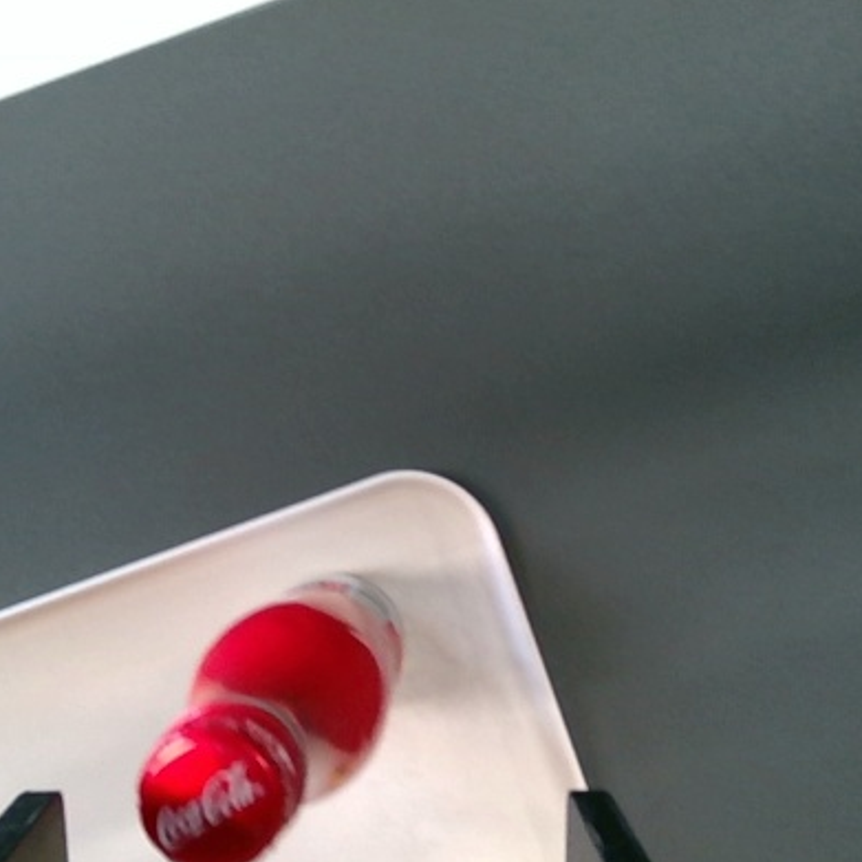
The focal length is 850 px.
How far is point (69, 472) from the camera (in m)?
0.330
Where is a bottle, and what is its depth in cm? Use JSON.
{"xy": [278, 724], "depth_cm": 17.4}
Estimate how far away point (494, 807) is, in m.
0.318
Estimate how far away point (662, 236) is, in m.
0.316
